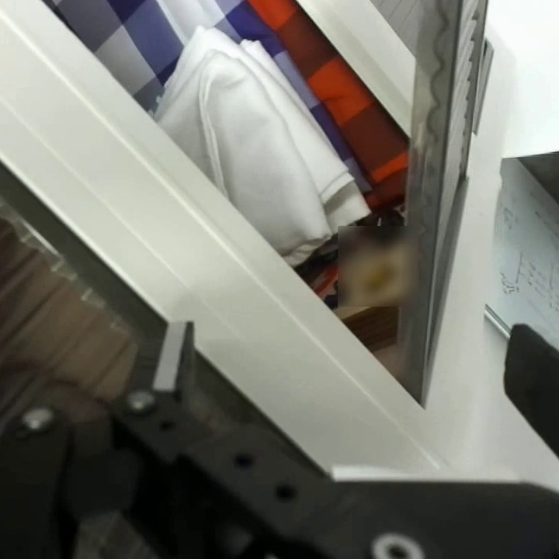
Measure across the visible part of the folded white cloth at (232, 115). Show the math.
Real size ≈ 16.5 cm
Endpoints: (183, 49), (324, 239)
Size in the image = √((324 − 183)² + (239 − 49)²) = 237 px
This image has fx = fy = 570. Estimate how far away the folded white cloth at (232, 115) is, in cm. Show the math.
Depth = focal length × real size / size in the image = 570 × 16.5 / 237 = 39.7 cm
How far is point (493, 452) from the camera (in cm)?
84.6
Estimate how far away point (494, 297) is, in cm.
106.4
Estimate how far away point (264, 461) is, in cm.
9.2
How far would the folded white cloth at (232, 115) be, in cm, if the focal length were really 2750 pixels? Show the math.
Depth = focal length × real size / size in the image = 2750 × 16.5 / 237 = 191.5 cm
